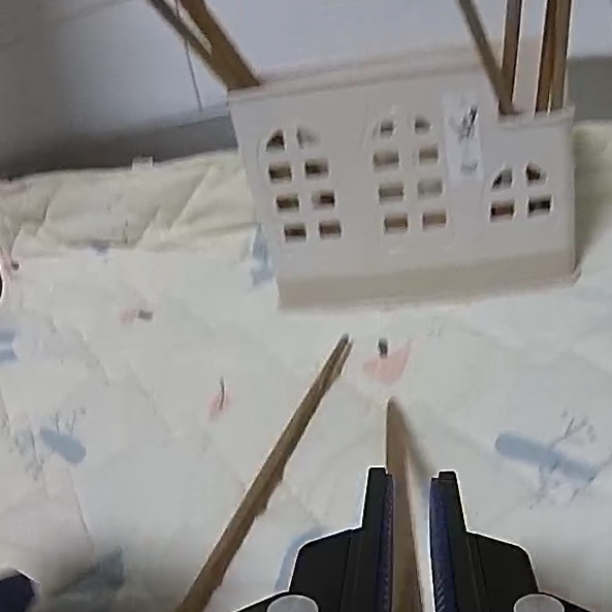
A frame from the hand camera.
Prompt: how wide the white utensil holder is (millimetres)?
Response: 188 mm

